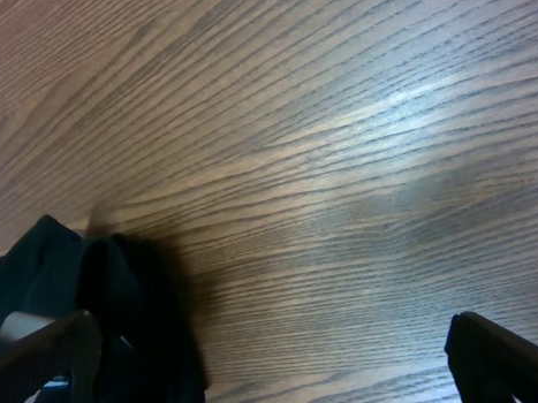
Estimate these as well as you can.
Q1. What left-right shift would put the TCP in line with the black fabric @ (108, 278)? Round it.
A1. Left 12 cm.

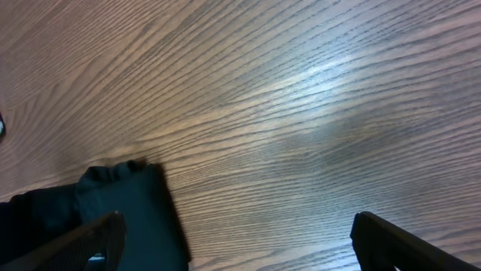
Q2. What left-right shift would put the TCP in line with the dark fabric @ (124, 188)? Round it.
A2. Left 13 cm.

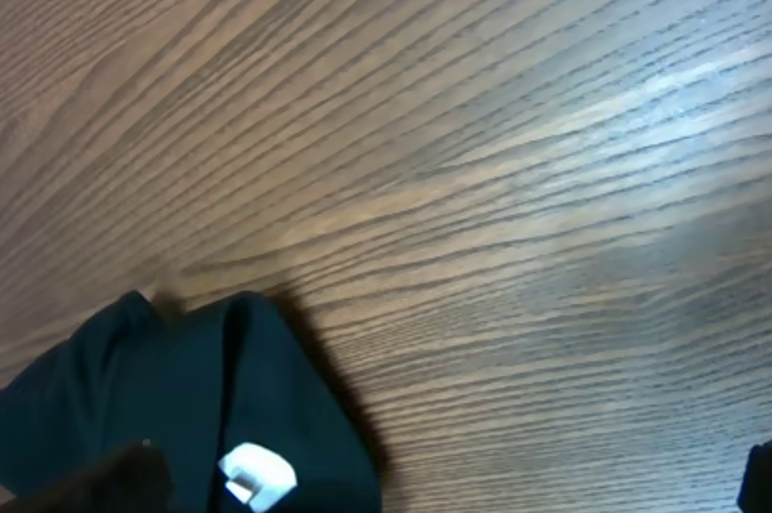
Q3. What left-right shift would put the TCP in line with the black fabric @ (200, 382)? Round it.
A3. Left 11 cm.

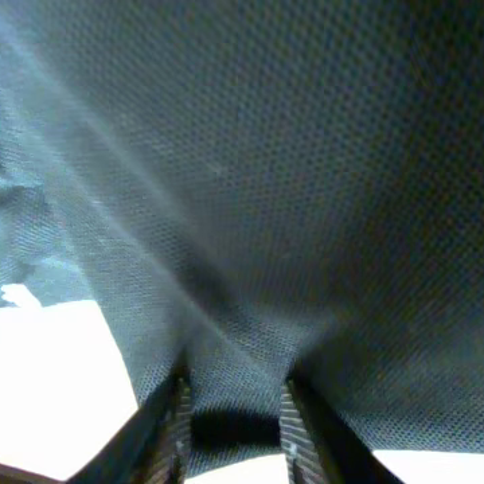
Q4. What left-right shift would put the TCP in line with the black fabric @ (350, 180)? Round it.
A4. Right 2 cm.

